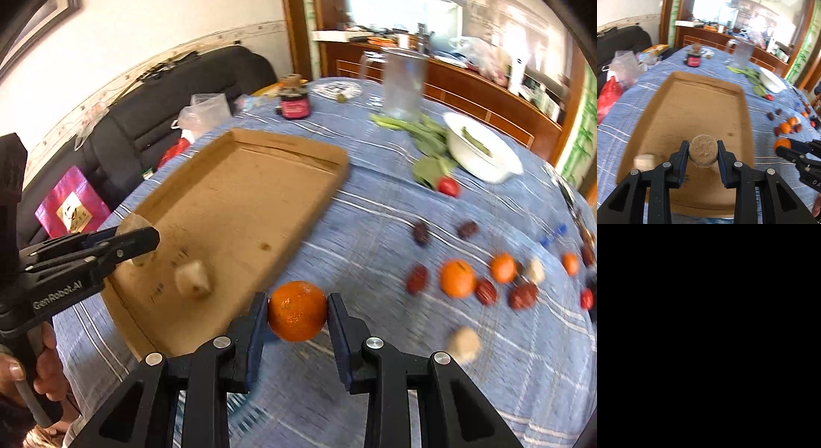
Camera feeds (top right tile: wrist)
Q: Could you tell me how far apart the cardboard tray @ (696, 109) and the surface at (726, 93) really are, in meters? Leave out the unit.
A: 0.113
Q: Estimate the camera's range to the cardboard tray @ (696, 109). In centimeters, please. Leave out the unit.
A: 25.3
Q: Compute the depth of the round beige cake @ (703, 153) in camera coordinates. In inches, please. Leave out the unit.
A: 3.7
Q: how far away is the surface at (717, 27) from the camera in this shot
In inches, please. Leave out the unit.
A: 32.6
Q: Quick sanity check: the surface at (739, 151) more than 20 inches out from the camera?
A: No
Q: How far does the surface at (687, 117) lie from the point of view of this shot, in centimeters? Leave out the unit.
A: 23.1
